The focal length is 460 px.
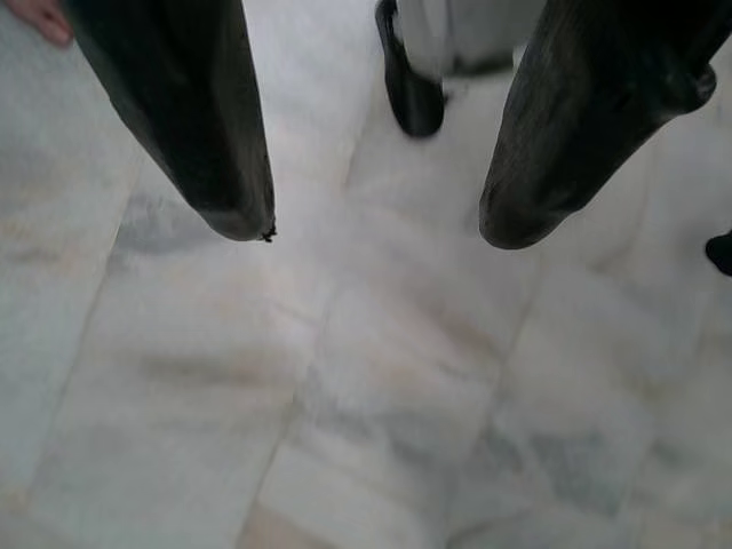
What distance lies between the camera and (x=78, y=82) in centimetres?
59.2

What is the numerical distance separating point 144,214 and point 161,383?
0.241 metres

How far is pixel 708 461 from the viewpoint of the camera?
82.6 cm

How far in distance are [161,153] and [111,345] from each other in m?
0.678

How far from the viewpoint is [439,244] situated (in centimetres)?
64.8

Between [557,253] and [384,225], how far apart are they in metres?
0.255

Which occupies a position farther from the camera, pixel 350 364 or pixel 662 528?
pixel 662 528

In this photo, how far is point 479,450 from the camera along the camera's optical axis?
695mm

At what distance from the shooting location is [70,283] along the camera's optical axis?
0.633 meters

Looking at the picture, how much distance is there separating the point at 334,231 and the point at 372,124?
0.155 meters

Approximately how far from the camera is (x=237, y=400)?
0.663 meters

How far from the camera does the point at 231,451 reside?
67.2 centimetres

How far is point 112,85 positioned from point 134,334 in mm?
660

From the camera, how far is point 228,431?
66.8 cm

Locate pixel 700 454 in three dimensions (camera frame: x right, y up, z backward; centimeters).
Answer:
(60.2, -30.6, -82.1)

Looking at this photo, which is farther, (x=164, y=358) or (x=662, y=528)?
(x=662, y=528)

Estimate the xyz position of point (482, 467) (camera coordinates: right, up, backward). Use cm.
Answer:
(17.7, -28.0, -70.0)

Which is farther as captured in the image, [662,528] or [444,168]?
[662,528]

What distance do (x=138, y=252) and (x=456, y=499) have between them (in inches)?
23.39

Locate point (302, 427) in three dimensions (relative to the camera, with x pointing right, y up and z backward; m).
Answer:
(-0.094, -0.210, -0.673)

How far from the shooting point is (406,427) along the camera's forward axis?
681 mm
